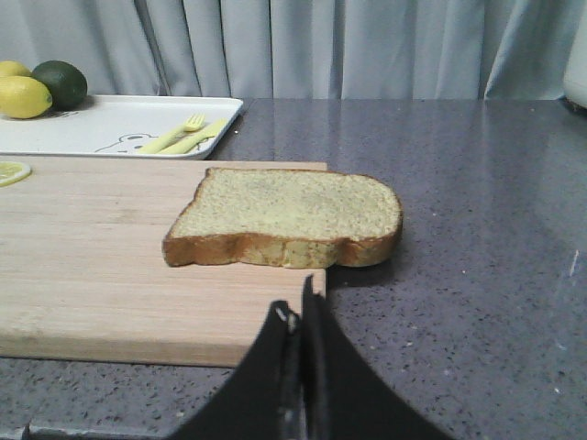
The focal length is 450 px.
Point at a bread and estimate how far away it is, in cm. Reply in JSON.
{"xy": [289, 219], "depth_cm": 27.9}
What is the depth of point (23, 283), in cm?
25.0
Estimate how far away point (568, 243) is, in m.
0.318
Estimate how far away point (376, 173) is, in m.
0.444
